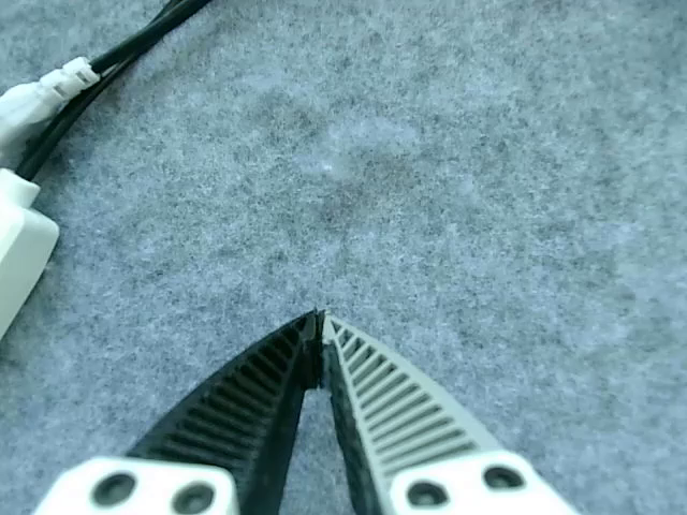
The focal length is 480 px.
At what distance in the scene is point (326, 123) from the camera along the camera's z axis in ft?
0.45

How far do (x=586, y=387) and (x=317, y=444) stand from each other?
2.84 inches

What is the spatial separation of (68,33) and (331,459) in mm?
144

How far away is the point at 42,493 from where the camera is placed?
0.454 ft

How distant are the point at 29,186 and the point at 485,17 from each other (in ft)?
0.43

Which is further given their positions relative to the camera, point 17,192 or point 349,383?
point 17,192

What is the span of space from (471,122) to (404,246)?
3.8 centimetres

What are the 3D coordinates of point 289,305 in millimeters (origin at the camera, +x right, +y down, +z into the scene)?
(-15, 13, 135)

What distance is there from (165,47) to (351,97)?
56 millimetres

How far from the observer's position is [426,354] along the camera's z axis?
129 mm

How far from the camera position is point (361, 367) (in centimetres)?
10.3

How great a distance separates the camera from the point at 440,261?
131 millimetres

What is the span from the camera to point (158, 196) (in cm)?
14.1

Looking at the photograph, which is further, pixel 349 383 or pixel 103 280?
pixel 103 280

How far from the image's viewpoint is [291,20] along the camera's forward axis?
0.447ft

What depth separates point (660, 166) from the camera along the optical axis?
0.416ft

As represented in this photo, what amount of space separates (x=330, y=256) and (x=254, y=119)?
0.04m

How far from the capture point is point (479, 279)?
13.0 centimetres

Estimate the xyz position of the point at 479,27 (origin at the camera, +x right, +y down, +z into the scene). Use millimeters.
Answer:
(36, -62, 131)

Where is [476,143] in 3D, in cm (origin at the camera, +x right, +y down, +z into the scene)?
(3.6, -3.1, 13.2)

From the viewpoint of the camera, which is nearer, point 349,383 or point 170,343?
point 349,383
